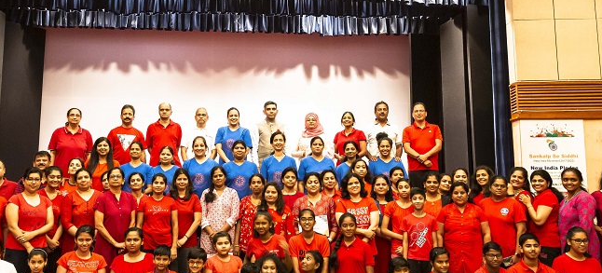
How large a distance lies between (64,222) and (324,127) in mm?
5676

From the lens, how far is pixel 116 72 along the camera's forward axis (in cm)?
913

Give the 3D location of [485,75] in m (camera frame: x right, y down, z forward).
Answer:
(2.76, -0.92, 8.06)

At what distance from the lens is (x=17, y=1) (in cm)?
796

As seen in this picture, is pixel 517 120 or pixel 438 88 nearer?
pixel 517 120

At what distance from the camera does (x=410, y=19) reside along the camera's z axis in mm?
9169

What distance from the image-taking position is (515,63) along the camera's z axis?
728 cm

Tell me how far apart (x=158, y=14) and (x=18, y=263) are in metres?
5.38

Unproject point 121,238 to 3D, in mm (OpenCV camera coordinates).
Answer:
(-1577, 900, 4522)

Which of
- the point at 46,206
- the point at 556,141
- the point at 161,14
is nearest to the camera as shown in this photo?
the point at 46,206

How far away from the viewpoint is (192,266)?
4045 millimetres

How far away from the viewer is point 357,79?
31.6 ft

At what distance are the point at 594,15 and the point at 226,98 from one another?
571cm

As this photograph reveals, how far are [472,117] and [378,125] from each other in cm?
200

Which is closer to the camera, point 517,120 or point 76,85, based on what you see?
point 517,120

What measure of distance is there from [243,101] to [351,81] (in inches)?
78.3

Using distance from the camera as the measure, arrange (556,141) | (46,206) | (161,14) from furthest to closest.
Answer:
(161,14) > (556,141) > (46,206)

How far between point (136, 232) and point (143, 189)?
3.21 feet

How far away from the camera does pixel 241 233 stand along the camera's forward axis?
15.8ft

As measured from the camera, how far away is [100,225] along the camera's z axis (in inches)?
174

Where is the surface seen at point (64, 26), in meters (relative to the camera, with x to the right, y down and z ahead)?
(-3.91, -1.82, 8.54)

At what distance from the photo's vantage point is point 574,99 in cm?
714

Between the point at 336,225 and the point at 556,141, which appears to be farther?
the point at 556,141
